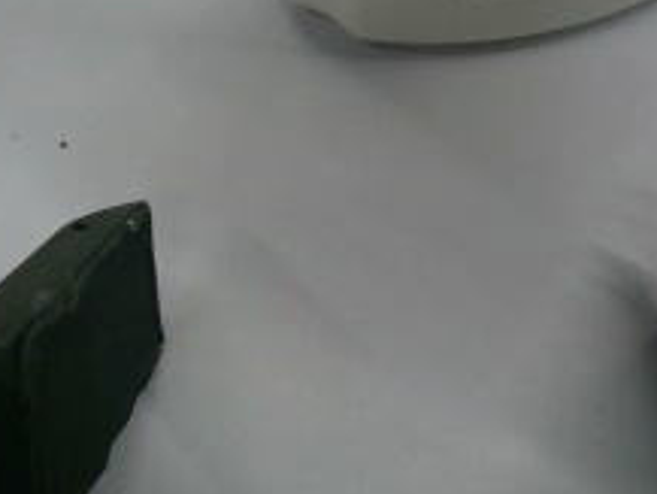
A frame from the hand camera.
i need the depth for pixel column 49, row 53
around 12.8 cm
Measure pixel column 307, row 222 to pixel column 579, row 92, straight line.
around 5.7 cm
Depth to pixel column 534, row 256, please.
around 10.7 cm
